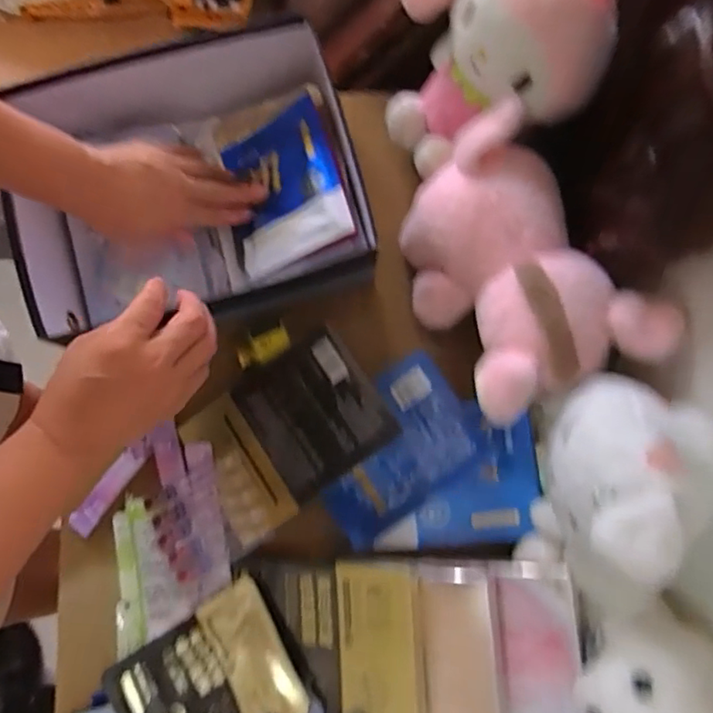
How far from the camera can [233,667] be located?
49.5cm

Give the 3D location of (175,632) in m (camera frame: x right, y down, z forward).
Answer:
(-0.161, 0.244, 0.511)

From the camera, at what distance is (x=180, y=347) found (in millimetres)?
394

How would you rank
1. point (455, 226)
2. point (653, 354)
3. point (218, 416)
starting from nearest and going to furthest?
point (653, 354) < point (455, 226) < point (218, 416)

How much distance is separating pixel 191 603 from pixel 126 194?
357 millimetres

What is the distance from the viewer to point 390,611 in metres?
0.456

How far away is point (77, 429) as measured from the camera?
1.205 ft

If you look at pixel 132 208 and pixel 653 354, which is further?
pixel 132 208

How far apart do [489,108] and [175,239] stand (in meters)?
0.299

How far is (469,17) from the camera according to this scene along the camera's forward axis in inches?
18.08

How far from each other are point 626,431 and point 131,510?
1.402ft

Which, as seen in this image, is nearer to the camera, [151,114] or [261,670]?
[261,670]

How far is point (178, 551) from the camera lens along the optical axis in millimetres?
515

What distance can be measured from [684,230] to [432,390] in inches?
9.13

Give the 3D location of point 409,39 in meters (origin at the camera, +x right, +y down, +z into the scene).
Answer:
(0.051, -0.306, 0.557)

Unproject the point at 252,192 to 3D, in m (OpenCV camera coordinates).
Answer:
(-0.101, -0.159, 0.558)

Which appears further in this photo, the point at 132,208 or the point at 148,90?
the point at 148,90

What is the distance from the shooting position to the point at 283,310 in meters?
0.558

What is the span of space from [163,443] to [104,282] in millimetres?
163

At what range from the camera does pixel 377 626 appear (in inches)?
18.13

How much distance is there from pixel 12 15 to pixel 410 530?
31.78 inches

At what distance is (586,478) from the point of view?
14.94 inches

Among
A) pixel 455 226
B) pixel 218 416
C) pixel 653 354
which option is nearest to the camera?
pixel 653 354
